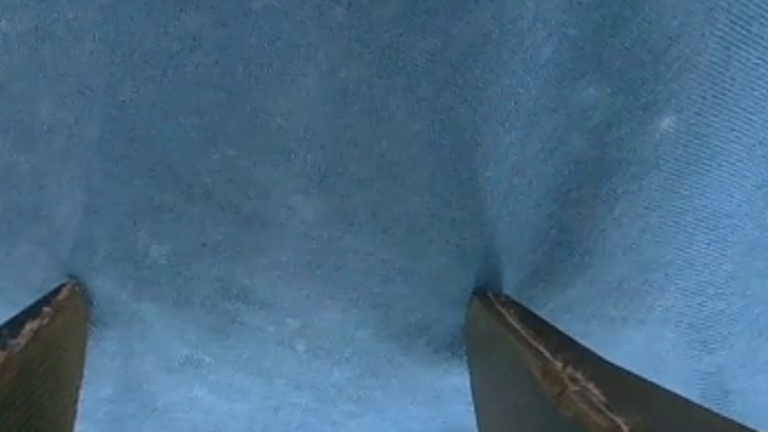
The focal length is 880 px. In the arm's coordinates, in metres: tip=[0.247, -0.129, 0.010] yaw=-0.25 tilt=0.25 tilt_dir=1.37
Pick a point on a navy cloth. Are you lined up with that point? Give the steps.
Navy cloth: pixel (297, 3)
Where the gripper would land: (283, 302)
Gap right in the image ≈ 0.003 m
Gap up in the image ≈ 0.054 m
Image right, in the arm's axes = (cos(yaw), sin(yaw)) = (cos(-0.25), sin(-0.25)) = (0.969, -0.247)
Image up, in the arm's axes = (-sin(yaw), cos(yaw)) = (0.247, 0.969)
Move = gap right · image right + gap up · image up = 0.003 · (0.969, -0.247) + 0.054 · (0.247, 0.969) = (0.016, 0.052) m
New position = tip + move = (0.247, -0.129) + (0.016, 0.052) = (0.263, -0.077) m
Length of the move = √(0.016² + 0.052²) = 0.054 m
Lined up (within 0.02 m)? 0.054 ≥ 0.02, so no
